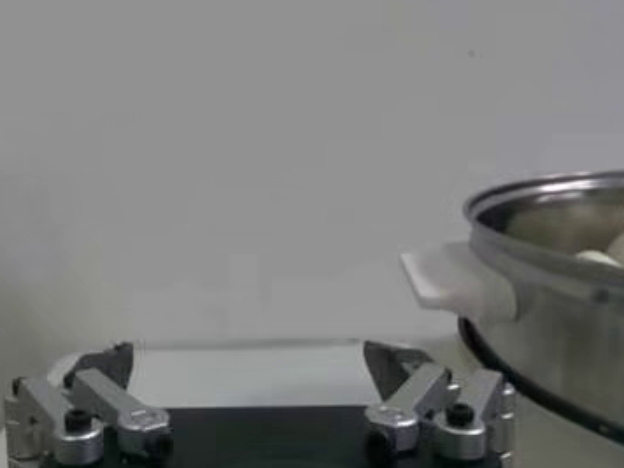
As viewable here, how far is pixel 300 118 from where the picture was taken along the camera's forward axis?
2.103 ft

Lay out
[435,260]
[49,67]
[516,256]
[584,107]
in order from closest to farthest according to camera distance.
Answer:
[516,256] < [435,260] < [49,67] < [584,107]

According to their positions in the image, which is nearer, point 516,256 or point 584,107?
point 516,256

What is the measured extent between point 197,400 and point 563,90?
1.645ft

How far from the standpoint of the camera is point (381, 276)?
0.692m

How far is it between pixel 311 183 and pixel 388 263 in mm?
130

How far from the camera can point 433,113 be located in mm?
648

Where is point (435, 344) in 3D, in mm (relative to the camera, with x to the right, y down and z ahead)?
(138, 126, 696)

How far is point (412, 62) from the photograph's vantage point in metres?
0.633

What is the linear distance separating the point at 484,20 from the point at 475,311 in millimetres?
432

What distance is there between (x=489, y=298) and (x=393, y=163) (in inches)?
15.05

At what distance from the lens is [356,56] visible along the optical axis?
24.75 inches

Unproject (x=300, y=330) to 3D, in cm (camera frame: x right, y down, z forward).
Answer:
(-1.6, 11.5, 70.3)

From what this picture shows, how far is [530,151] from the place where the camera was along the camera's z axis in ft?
2.182

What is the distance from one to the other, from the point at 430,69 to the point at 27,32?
447 millimetres

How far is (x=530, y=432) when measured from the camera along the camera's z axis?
293 mm

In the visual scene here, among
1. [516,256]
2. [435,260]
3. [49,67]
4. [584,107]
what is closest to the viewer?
[516,256]

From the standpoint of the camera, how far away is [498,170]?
669mm

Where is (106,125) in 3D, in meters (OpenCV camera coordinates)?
(-0.235, -0.124, 0.629)

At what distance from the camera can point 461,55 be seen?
0.635m

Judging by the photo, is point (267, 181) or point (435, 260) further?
point (267, 181)

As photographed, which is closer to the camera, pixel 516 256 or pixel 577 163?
pixel 516 256

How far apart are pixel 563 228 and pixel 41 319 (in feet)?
1.898
